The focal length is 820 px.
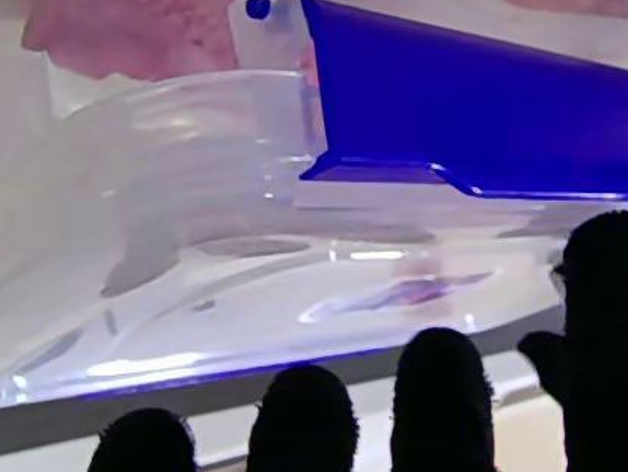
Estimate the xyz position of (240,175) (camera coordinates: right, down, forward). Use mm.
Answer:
(-9, -8, 110)

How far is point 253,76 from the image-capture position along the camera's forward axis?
0.107 metres

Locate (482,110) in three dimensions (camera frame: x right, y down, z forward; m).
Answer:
(0.026, -0.019, 0.122)

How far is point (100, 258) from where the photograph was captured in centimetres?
12.3

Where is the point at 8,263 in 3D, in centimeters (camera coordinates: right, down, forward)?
(-4.2, 0.3, 12.9)

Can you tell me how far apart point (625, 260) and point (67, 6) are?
0.351ft

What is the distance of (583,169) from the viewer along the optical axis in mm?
132

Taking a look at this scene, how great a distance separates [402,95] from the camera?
114 mm

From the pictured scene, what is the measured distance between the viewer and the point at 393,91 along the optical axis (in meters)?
0.114

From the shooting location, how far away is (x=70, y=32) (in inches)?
6.30

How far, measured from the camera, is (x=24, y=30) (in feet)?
0.541

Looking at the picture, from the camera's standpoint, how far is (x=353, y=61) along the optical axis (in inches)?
4.39

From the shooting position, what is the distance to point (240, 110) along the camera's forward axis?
0.350ft
